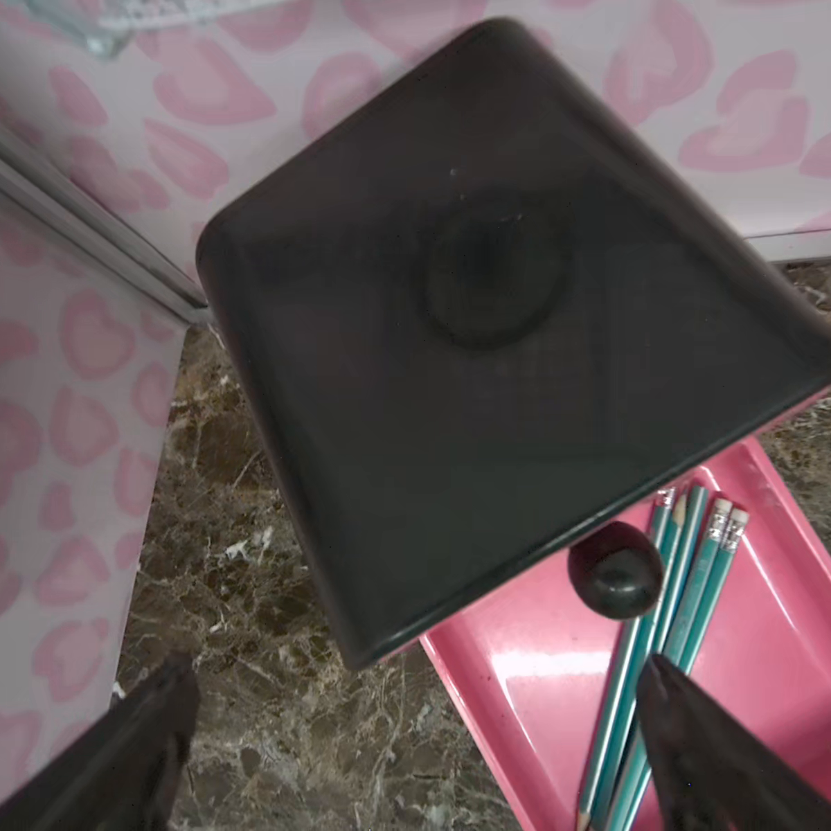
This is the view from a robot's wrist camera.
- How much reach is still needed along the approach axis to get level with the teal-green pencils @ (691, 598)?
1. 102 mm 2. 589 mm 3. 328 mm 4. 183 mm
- 1. 102 mm
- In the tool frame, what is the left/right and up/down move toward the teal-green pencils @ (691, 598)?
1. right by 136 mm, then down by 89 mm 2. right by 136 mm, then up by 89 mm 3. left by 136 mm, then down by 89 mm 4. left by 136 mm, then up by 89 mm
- 1. right by 136 mm, then down by 89 mm
